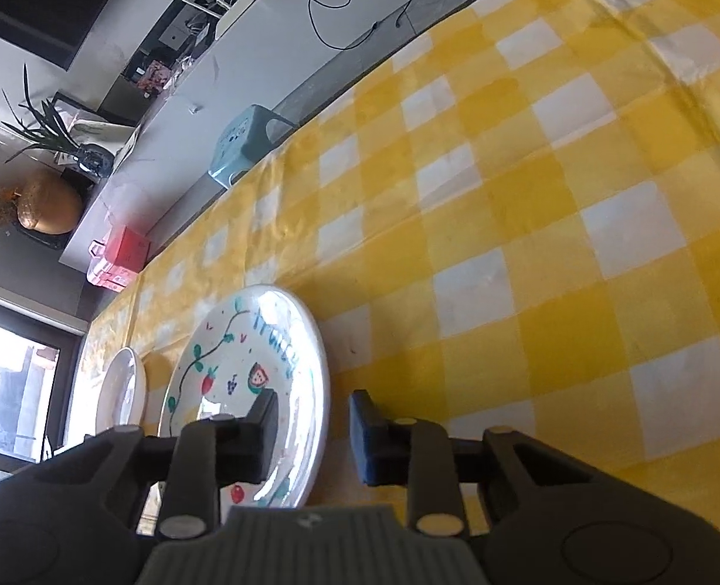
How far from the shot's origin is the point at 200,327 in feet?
0.831

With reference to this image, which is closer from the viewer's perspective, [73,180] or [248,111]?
[248,111]

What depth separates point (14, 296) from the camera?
182.3cm

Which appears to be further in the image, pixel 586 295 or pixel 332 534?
pixel 586 295

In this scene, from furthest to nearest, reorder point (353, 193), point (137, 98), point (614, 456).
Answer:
1. point (137, 98)
2. point (353, 193)
3. point (614, 456)

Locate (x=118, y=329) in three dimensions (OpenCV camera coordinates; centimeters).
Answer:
(-25.5, 3.9, 41.4)

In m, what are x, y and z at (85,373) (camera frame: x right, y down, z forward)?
(-0.335, 0.100, 0.458)

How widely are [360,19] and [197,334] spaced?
3.825 feet

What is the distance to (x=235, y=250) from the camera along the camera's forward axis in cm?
28.6

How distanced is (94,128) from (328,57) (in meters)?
1.008

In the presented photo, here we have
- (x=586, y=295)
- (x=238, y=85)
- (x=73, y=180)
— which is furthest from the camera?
(x=73, y=180)

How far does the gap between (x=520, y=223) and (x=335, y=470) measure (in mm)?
117

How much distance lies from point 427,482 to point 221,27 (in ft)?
4.646

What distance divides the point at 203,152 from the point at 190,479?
159.3 cm

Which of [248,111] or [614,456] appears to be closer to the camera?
[614,456]

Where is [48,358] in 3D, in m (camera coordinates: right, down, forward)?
(-1.788, 0.386, 2.063)

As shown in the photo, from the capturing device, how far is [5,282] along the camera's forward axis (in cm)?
179.1

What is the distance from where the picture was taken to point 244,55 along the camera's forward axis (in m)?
1.158

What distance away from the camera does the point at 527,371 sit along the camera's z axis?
0.130m

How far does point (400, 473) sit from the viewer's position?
0.301ft

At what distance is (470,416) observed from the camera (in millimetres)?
138

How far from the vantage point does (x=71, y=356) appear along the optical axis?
2107 mm

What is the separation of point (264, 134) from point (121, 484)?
111.2cm
